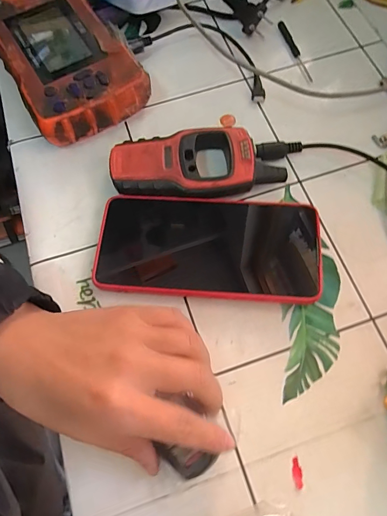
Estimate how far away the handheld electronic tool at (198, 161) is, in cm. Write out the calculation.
Edges: (110, 179), (284, 167)
Real span across the view ~ 13.8 cm
Span in pixels = sqrt((284 - 110)**2 + (179 - 167)**2) = 174 px
Focal length ~ 360 px
Depth = focal length * real span / span in pixels = 360 * 13.8 / 174 = 28.6 cm
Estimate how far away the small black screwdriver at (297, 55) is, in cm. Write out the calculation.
Edges: (279, 21), (312, 82)
Real span across the view ~ 6.5 cm
Span in pixels = sqrt((312 - 279)**2 + (82 - 21)**2) = 69 px
Depth = focal length * real span / span in pixels = 360 * 6.5 / 69 = 33.9 cm
